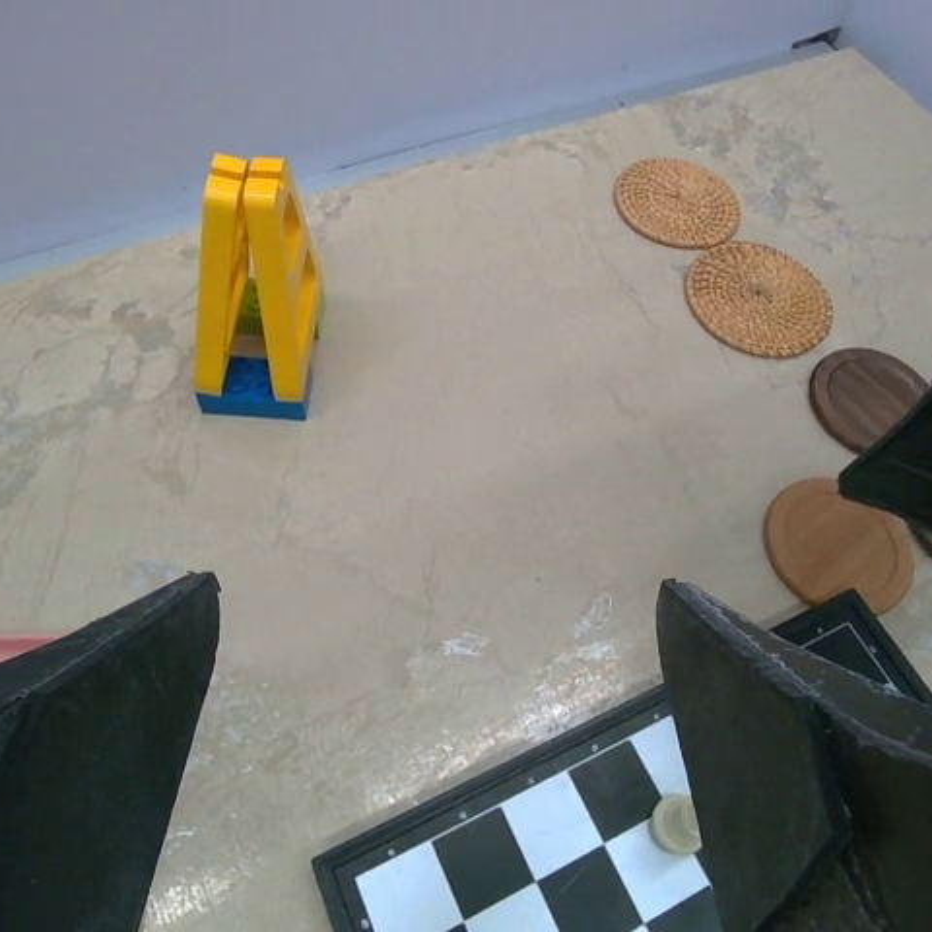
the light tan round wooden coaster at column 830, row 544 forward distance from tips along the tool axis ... 18.7cm
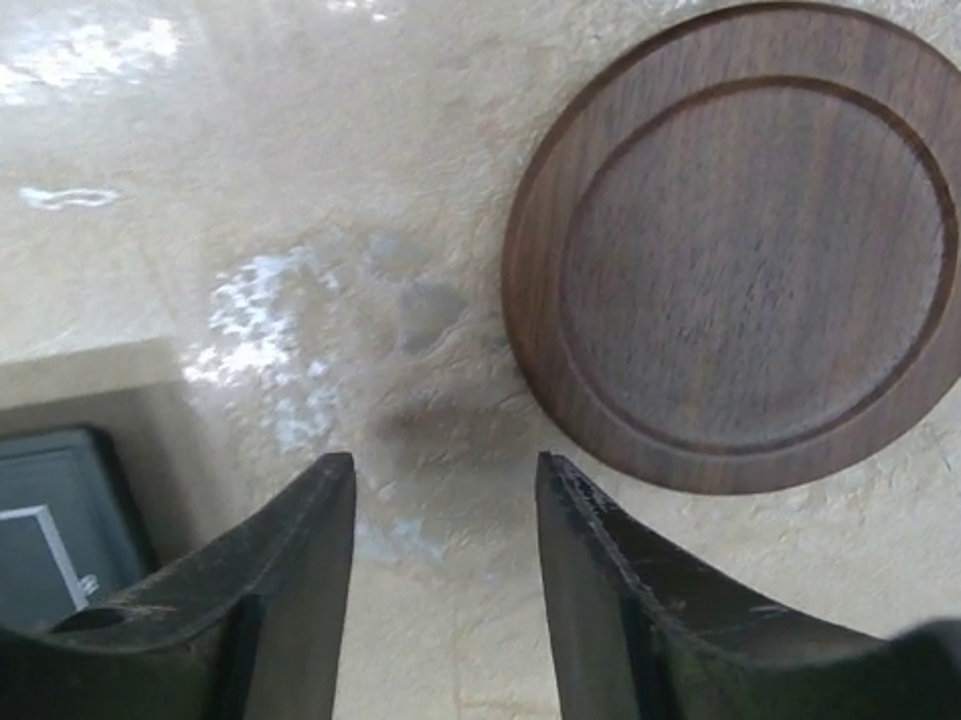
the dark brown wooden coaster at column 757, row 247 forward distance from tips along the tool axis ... 2.5cm
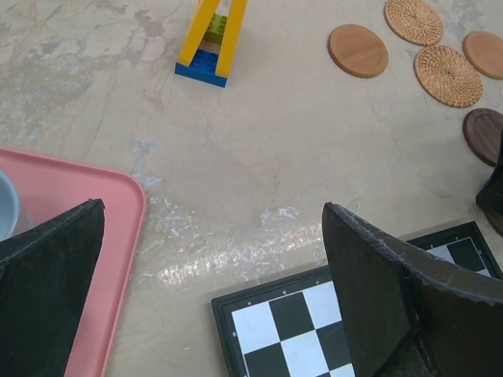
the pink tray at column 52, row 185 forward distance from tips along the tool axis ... 14.2cm
